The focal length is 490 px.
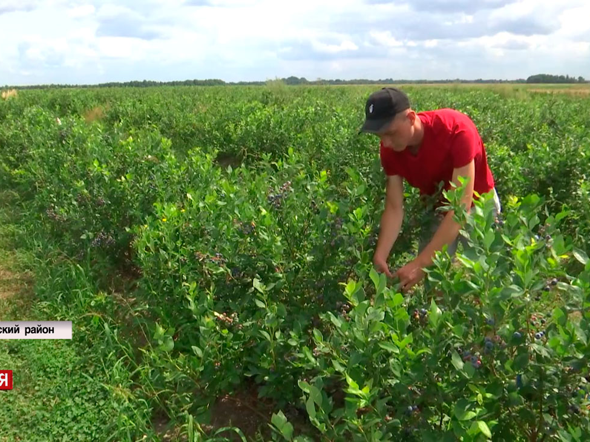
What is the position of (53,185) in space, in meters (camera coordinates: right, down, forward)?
(-2.60, -0.38, 5.13)

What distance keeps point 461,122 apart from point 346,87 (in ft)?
89.5

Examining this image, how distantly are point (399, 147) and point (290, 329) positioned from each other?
1.05 meters

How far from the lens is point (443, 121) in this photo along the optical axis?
8.22 ft

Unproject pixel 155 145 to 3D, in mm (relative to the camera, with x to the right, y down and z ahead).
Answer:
(-1344, -730, 4649)

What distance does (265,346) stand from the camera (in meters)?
2.31

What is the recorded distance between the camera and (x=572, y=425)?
143cm

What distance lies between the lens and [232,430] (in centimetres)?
260

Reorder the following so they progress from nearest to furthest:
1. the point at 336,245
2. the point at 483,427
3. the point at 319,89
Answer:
the point at 483,427, the point at 336,245, the point at 319,89

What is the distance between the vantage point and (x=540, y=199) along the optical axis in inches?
80.6

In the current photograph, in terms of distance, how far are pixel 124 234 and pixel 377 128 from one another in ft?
8.48

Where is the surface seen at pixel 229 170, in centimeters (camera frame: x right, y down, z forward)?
(-46, -35, 337)

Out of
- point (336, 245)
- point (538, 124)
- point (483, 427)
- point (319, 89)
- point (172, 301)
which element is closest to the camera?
point (483, 427)

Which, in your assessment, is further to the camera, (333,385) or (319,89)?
(319,89)

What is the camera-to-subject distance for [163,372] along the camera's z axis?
2.73 m

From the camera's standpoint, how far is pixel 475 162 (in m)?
2.64

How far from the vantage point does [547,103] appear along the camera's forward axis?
11641 millimetres

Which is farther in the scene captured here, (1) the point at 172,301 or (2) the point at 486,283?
(1) the point at 172,301

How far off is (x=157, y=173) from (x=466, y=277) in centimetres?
298

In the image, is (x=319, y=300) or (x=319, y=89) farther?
(x=319, y=89)

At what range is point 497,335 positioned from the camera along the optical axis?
147 cm

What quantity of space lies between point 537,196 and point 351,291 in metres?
0.75

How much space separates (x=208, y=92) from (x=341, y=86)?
920 cm
